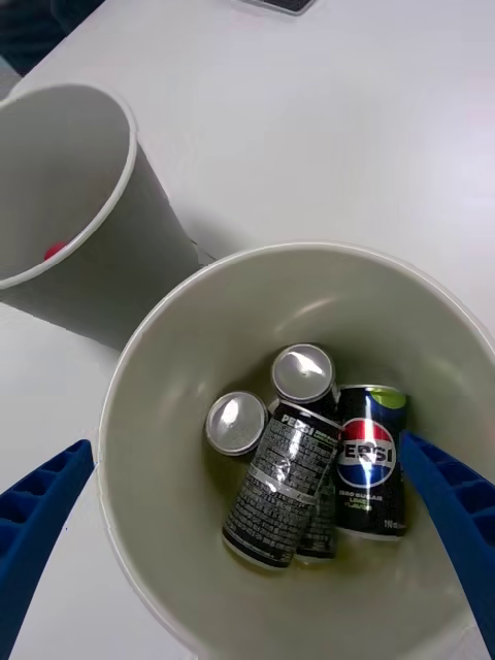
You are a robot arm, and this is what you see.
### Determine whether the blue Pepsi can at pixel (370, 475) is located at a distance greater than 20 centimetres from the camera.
yes

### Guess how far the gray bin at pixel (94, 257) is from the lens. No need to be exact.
~31 centimetres

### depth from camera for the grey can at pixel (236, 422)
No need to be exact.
~32 centimetres

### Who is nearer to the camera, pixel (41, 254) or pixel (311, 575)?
pixel (311, 575)

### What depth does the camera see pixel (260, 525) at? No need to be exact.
~26 centimetres

